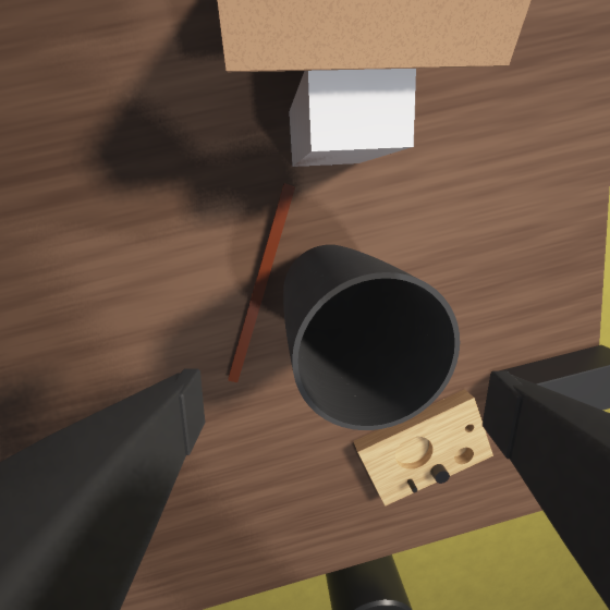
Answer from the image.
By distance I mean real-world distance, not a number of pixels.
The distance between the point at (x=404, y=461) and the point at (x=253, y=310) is 21cm.
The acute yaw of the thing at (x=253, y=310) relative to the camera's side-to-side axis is 72 degrees.
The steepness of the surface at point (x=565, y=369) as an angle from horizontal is 89 degrees.
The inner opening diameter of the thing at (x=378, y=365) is 8cm.
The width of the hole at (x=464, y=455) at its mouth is 2cm.
